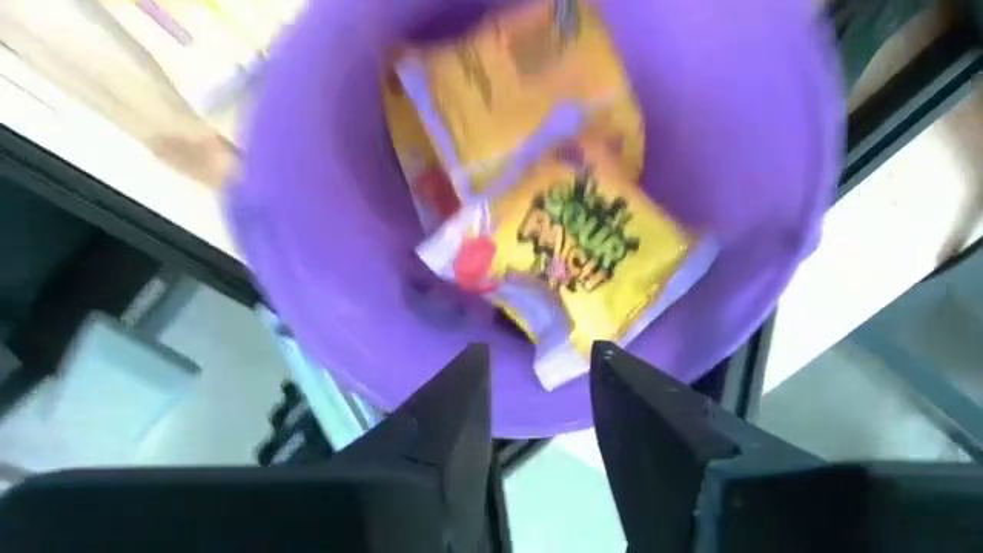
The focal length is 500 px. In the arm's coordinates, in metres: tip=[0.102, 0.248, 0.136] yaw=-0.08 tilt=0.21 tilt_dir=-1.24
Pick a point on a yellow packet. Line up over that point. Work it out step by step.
Yellow packet: pixel (569, 248)
Going straight down, the gripper lands at: (499, 156)
Error right in the image ≈ 0.015 m
Error up in the image ≈ -0.003 m
Image right, in the arm's axes = (cos(yaw), sin(yaw)) = (cos(-0.08), sin(-0.08)) = (0.997, -0.080)
Image up, in the arm's axes = (-sin(yaw), cos(yaw)) = (0.080, 0.997)
Move = error right × image right + error up × image up = 0.015 × (0.997, -0.080) + (-0.003) × (0.080, 0.997) = (0.015, -0.004) m
Target = tip + move = (0.102, 0.248) + (0.015, -0.004) = (0.117, 0.244) m
Distance to move = √(0.015² + (-0.004)²) = 0.016 m
Lined up already (within 0.02 m)? 0.016 < 0.02, so yes
